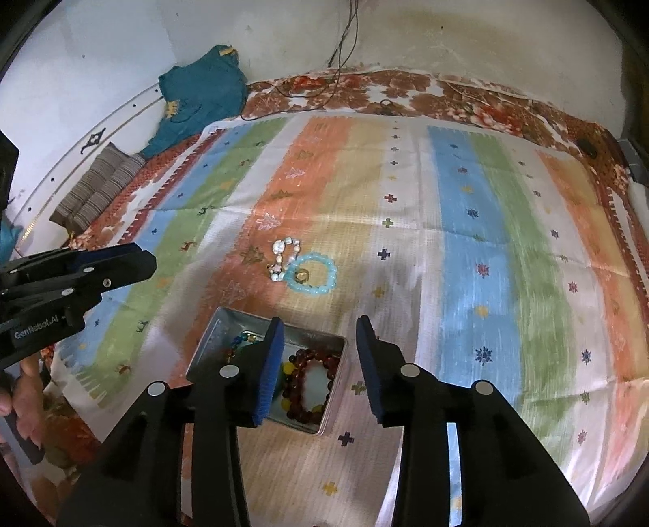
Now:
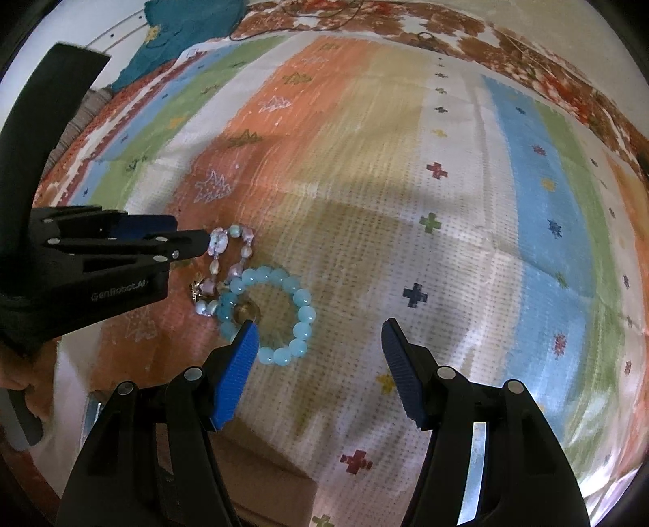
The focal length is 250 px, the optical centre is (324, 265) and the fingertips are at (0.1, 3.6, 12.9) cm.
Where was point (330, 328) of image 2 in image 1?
[345, 274]
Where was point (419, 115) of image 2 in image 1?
[380, 169]
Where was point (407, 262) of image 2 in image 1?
[377, 240]
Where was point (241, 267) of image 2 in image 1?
[295, 256]
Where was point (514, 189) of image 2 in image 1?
[439, 197]
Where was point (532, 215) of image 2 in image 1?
[453, 208]
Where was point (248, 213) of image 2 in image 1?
[294, 232]
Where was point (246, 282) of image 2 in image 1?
[299, 262]
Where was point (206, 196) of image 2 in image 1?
[266, 226]
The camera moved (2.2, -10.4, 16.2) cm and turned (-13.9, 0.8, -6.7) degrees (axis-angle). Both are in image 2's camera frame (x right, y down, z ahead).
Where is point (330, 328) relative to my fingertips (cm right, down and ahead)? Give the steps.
In image 1: (345, 274)
Lens distortion: small
Corrected for the turn = (345, 274) rotated by (13.9, -0.8, 6.7) degrees = (344, 215)
Parallax in y = 215 - 328 = -113 px
Pixels from centre = 215 - 265 = -50 px
Depth = (focal length * move down - pixels from centre * move ahead) / parallax = (250 * (-10.4) - (-50) * 16.2) / (-113) = (-2600 - (-810)) / (-113) = -1790 / (-113) = 15.8 cm
Right of the camera = (x - centre x) * depth / focal length = (330 - 324) * 15.8 / 250 = 0.4 cm
Down from the camera = (y - centre y) * depth / focal length = (328 - 265) * 15.8 / 250 = 4.0 cm
Offset = (right, down, depth) - fingertips = (0.4, 4.0, 15.8) - (0.1, 3.6, 12.9) = (0.3, 0.4, 2.9) cm
Between the fingers? no
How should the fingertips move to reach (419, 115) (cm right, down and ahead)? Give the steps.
In image 1: (380, 169)
Lens distortion: too large to triangulate
Depth: about 22.3 cm
Right of the camera: about 10.5 cm
Down from the camera: about -16.5 cm
Offset = (right, down, depth) - fingertips = (10.5, -16.5, 22.3) - (0.1, 3.6, 12.9) = (10.4, -20.1, 9.4) cm
Between the fingers? no
